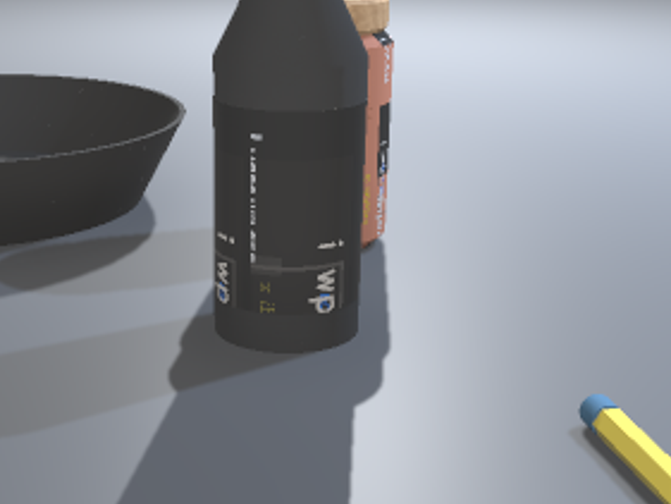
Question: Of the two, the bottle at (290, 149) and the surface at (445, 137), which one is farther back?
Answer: The surface at (445, 137) is more distant.

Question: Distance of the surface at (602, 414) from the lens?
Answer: Its depth is about 39.1 cm.

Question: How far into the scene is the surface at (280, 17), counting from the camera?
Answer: Maybe 42.8 cm.

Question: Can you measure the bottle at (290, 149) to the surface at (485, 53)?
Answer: ~77.2 cm

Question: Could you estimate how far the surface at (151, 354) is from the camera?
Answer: About 45.0 cm from the camera.

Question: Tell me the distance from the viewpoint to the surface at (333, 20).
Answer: 43.3 cm.

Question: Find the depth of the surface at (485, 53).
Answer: I'd estimate 117.6 cm.

